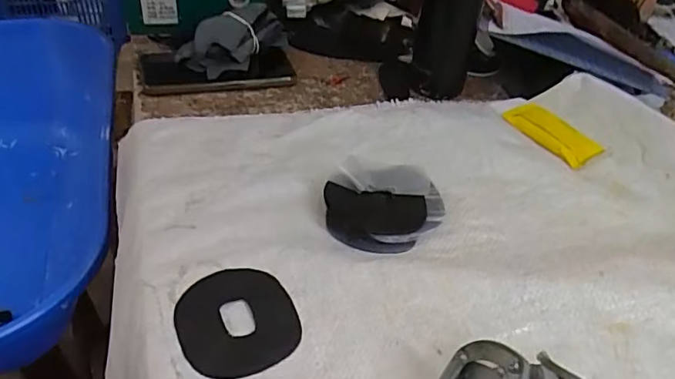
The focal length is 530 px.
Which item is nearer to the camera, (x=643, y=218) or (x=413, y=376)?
(x=413, y=376)

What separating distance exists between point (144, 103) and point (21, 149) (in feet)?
1.438

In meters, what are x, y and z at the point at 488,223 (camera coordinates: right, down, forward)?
(0.130, 0.029, 0.457)

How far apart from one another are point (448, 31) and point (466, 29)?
0.019 meters

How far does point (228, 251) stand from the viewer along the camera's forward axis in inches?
15.52

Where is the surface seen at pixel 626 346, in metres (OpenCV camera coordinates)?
(0.200, 0.109, 0.368)

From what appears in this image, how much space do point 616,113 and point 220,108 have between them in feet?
1.379

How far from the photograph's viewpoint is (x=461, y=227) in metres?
0.451

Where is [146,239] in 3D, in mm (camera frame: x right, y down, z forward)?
(-145, 38, 404)

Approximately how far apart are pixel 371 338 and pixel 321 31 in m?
0.472

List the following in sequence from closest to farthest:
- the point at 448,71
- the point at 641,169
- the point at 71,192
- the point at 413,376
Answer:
the point at 413,376
the point at 641,169
the point at 448,71
the point at 71,192

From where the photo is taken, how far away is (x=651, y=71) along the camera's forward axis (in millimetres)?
642

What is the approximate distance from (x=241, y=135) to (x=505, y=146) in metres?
0.266

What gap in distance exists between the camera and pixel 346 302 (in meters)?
0.376

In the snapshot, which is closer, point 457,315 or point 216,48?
point 457,315

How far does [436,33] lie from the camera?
58.7 centimetres

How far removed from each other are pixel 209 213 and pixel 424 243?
0.573 ft

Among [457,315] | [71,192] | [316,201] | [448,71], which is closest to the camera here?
[457,315]

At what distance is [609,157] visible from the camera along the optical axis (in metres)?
0.539

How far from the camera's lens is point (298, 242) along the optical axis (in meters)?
0.415

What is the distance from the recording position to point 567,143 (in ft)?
1.801

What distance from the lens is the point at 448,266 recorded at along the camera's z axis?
1.328 feet
